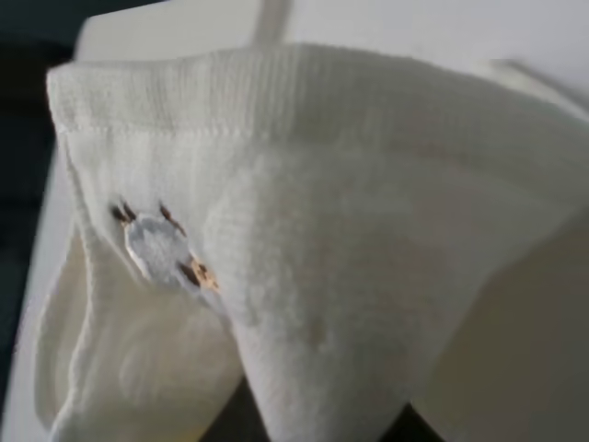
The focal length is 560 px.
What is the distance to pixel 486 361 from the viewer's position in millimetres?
178

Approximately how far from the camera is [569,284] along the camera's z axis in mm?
156

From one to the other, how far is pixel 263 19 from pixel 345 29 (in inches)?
2.40

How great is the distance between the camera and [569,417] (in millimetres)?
157

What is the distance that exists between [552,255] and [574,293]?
0.46 inches

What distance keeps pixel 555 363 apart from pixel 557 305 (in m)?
0.017

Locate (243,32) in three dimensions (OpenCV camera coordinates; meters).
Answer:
(-0.027, -0.096, 0.285)

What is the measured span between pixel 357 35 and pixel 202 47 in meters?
0.129

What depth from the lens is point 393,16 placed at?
8.13 inches

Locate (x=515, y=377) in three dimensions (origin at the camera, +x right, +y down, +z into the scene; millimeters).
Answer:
(66, 46, 170)

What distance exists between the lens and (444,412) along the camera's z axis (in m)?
0.190

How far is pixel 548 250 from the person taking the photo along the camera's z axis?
161 millimetres

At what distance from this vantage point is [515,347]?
6.68 inches

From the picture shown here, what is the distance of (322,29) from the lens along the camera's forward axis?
238mm

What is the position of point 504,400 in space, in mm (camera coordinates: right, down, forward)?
(63, 54, 173)

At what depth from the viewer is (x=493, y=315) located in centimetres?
17.6
